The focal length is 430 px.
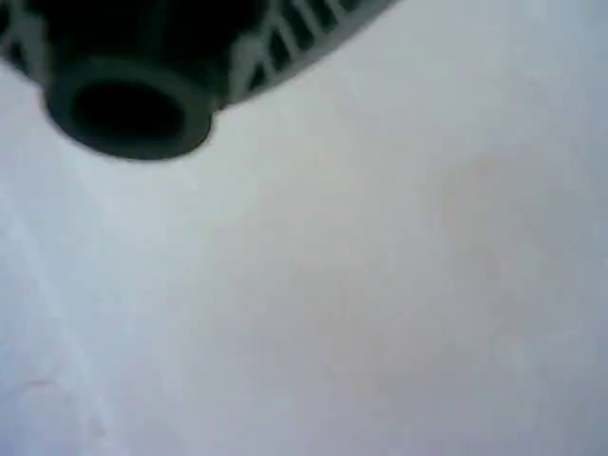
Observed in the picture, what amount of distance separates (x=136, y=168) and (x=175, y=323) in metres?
0.090

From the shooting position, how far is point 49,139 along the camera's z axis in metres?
0.225

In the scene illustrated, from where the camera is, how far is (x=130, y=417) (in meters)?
0.240

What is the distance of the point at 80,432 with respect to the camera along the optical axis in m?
0.232

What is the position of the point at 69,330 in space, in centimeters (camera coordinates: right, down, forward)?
(-13.1, 5.4, 23.0)

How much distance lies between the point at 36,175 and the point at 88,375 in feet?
0.362

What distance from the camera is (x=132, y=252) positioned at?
239 mm

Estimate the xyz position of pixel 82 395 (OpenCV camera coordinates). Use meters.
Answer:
(-0.125, 0.090, 0.232)

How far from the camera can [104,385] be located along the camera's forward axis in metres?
0.235

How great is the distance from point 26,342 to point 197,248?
3.88 inches

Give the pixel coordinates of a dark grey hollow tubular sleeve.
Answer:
(127, 142)

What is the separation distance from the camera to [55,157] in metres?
0.226

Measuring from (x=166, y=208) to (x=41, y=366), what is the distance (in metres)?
0.105

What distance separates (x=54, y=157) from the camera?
0.742ft

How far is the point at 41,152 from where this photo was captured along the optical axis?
0.224 meters
